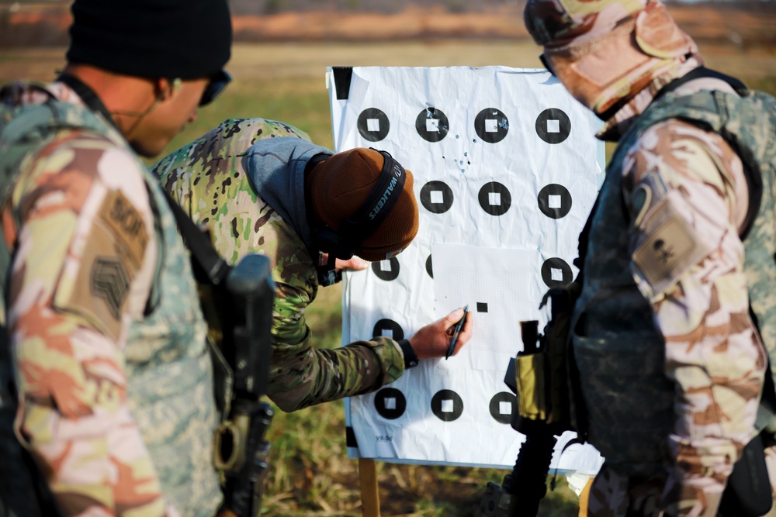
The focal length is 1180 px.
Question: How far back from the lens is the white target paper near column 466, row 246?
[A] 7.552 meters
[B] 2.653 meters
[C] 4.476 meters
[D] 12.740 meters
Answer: B

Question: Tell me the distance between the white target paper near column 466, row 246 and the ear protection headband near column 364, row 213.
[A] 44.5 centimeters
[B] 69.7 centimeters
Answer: A

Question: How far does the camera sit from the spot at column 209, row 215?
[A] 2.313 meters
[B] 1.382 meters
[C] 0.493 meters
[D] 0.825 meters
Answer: A

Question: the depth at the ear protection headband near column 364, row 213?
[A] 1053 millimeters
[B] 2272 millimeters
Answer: B

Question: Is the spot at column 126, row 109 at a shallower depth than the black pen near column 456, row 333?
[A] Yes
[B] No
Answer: A

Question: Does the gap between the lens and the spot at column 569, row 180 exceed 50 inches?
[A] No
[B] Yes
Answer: B

